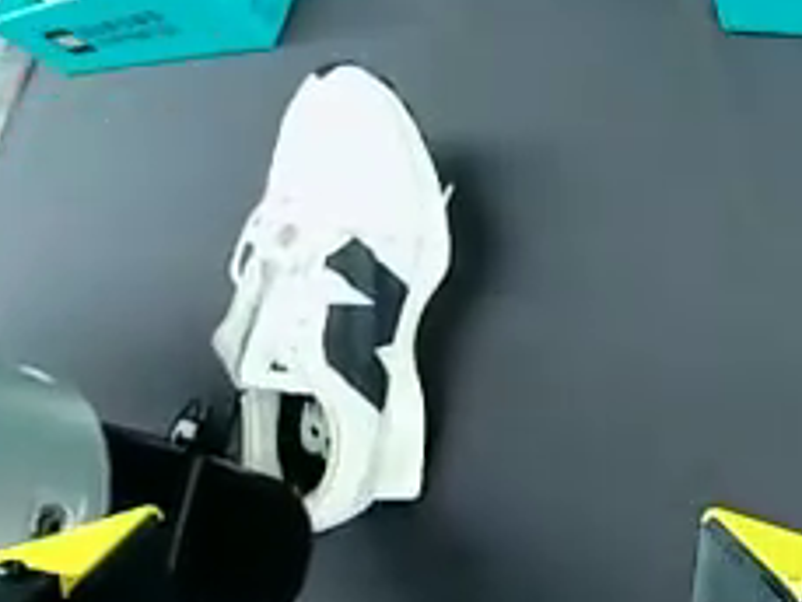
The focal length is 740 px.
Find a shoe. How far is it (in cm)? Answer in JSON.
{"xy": [337, 267], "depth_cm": 41.8}
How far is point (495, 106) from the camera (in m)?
0.530
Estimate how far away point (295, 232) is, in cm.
42.1
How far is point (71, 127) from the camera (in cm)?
78.8
